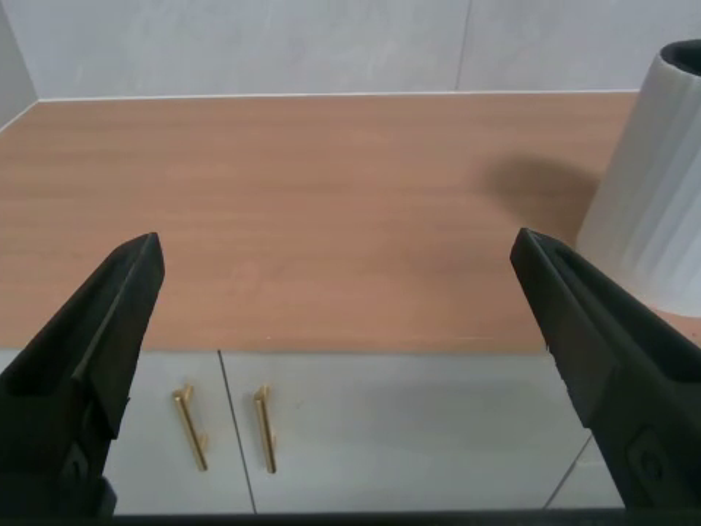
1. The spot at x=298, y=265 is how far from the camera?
48.8 centimeters
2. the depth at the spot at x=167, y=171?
64.7 centimeters
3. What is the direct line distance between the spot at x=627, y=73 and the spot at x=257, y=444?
90.2 centimeters
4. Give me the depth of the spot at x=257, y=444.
55.0 centimeters
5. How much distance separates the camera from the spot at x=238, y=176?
63.9 centimeters
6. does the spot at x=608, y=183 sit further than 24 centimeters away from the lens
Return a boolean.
true
